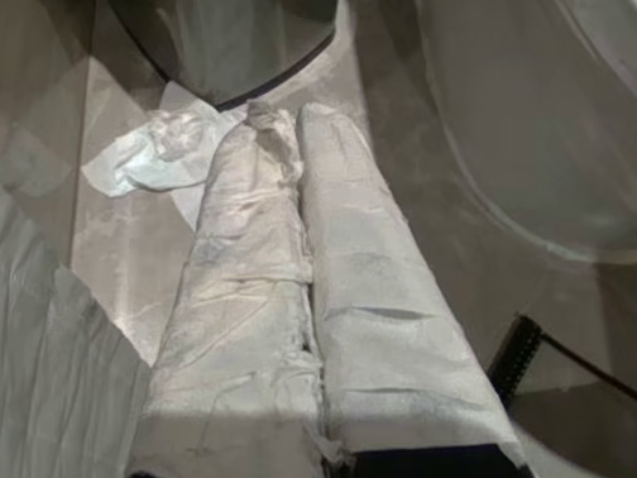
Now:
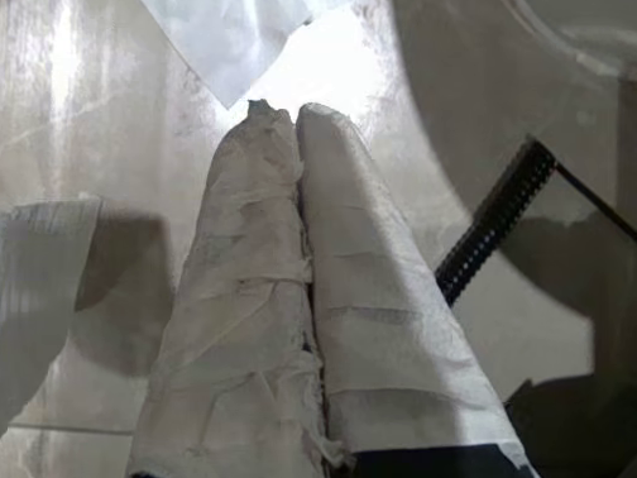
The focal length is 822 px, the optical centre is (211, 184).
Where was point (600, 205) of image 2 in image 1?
[590, 368]
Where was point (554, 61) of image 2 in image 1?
[528, 251]
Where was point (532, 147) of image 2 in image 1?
[521, 321]
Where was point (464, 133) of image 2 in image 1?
[461, 314]
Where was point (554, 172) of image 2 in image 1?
[542, 341]
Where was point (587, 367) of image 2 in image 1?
out of view
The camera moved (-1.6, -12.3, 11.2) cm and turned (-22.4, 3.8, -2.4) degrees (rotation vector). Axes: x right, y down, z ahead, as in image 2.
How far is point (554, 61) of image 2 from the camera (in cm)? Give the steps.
In image 1: (528, 251)
Lens distortion: small
With the camera's turn undone = (528, 251) rotated by (22.4, -3.8, 2.4) degrees = (482, -64)
Shift in y = -64 - 61 = -125 px
Pixels from centre = -64 - 184 = -248 px
Depth = (focal length * move down - pixels from centre * move ahead) / shift = (822 * (-12.3) - (-248) * 11.2) / (-125) = (-10110.6 - (-2777.6)) / (-125) = -7333 / (-125) = 58.7 cm
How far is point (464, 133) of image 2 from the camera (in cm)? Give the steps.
In image 1: (461, 314)
Lens distortion: small
With the camera's turn undone = (461, 314) rotated by (22.4, -3.8, 2.4) degrees = (406, -2)
Shift in y = -2 - 133 = -135 px
Pixels from centre = -2 - 184 = -186 px
Depth = (focal length * move down - pixels from centre * move ahead) / shift = (822 * (-12.3) - (-186) * 11.2) / (-135) = (-10110.6 - (-2083.2)) / (-135) = -8027.4 / (-135) = 59.5 cm
